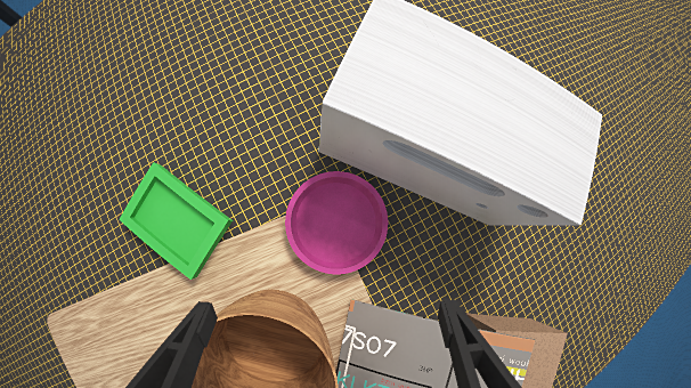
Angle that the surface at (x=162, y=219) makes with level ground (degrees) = 0
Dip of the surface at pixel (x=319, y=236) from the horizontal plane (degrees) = 0
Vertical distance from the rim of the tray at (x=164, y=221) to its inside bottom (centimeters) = 0.8
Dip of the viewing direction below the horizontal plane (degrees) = 83
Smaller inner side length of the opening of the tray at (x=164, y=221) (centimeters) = 4.1
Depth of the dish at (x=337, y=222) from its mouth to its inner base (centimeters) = 1.1
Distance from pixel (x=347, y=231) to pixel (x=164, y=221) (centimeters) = 15.0
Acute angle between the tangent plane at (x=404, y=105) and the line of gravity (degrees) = 90
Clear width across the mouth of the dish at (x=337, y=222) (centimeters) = 7.0
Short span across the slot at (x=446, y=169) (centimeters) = 2.4
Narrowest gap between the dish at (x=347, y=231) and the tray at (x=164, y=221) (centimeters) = 4.4
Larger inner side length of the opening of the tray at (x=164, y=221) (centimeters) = 6.5
